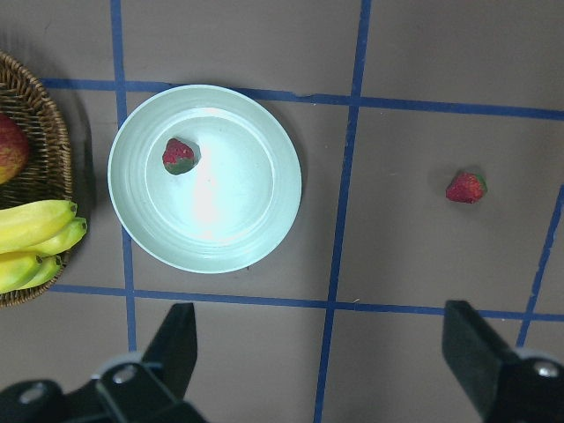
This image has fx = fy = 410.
What's the distance from my viewpoint to the spot at pixel column 530, row 152, in cm? Return JSON. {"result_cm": 43.7}
If I'm looking through this camera, how far away is the spot at pixel column 545, row 224, in cm? Return JSON. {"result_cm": 46.1}
For this image, determine the depth of the spot at pixel column 544, row 77. Measure in cm. Return JSON. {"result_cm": 41.4}
